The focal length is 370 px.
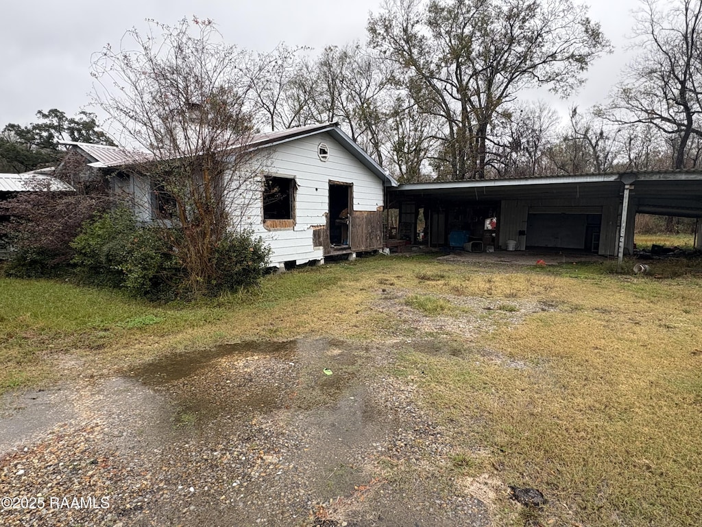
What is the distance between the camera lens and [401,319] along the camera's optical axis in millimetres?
5367

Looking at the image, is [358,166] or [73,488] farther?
[358,166]

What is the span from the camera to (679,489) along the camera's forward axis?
1.95 meters

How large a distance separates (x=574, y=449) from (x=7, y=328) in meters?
6.09

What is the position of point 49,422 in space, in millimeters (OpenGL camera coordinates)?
(-2183, -1150, -2658)

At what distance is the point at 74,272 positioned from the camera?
7.71m

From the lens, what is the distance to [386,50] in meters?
20.8

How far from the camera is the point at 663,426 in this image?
2520mm

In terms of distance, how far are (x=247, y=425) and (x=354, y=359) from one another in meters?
1.46

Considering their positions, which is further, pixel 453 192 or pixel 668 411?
pixel 453 192

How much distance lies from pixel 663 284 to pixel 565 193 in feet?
18.8

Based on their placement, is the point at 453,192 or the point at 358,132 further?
the point at 358,132

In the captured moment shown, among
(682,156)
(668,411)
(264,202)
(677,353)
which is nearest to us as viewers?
(668,411)

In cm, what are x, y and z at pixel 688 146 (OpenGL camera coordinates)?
(2070, 717, -2250)

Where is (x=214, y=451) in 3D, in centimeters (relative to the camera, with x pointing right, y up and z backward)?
(-87, -119, -233)

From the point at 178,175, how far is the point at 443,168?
17.6 metres

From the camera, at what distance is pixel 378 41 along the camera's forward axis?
20.8 m

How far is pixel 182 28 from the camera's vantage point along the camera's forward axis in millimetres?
5602

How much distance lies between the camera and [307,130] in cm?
917

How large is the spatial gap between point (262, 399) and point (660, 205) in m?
15.5

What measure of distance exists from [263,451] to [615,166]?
2929cm

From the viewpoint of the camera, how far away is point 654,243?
1552cm

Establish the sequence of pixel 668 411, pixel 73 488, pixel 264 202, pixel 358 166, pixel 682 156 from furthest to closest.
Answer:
pixel 682 156 > pixel 358 166 > pixel 264 202 > pixel 668 411 > pixel 73 488
